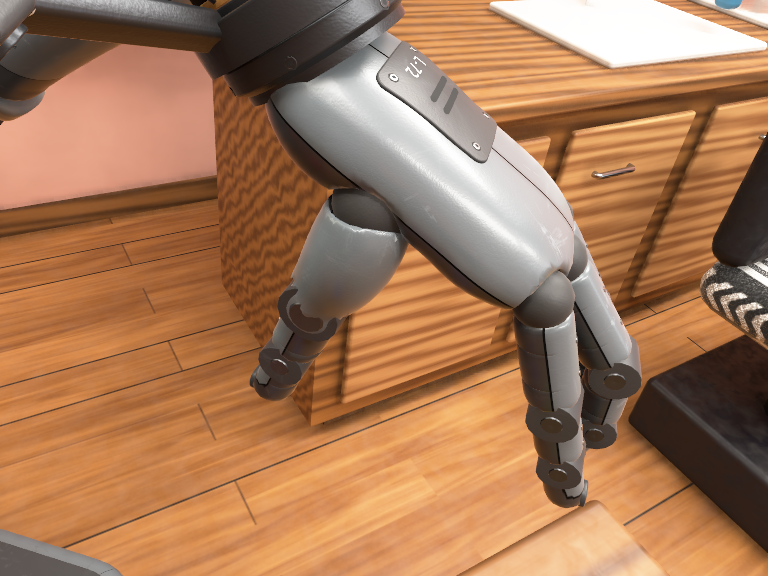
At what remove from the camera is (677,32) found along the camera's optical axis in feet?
5.677

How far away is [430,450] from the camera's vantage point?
1.651m

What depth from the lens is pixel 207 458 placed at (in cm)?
155.5

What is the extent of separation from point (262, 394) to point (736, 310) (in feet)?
4.596

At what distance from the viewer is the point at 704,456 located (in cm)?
160.0

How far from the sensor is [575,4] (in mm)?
1844

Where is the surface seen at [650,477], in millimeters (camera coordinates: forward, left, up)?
(1665, -684, -487)

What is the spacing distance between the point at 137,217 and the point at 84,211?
173 millimetres

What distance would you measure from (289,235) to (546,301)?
49.44 inches

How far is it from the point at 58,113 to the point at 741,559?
224.4cm

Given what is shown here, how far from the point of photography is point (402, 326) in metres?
1.512

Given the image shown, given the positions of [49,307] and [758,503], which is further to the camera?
[49,307]

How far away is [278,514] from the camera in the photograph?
146.0 cm

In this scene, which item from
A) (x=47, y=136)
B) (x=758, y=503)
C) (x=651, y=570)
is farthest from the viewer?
(x=47, y=136)

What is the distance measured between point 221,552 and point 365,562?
1.007ft

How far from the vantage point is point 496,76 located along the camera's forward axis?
136.6 centimetres

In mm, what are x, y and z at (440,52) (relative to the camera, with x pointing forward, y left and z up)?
(1448, -126, 526)

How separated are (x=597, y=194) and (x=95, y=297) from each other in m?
1.466

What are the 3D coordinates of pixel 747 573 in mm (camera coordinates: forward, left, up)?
(1481, -830, -652)

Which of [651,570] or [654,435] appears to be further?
[654,435]

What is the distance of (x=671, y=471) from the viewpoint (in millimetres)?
1688

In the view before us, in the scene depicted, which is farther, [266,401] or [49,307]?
[49,307]

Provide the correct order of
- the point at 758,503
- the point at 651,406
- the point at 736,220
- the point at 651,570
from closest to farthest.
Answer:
1. the point at 651,570
2. the point at 736,220
3. the point at 758,503
4. the point at 651,406
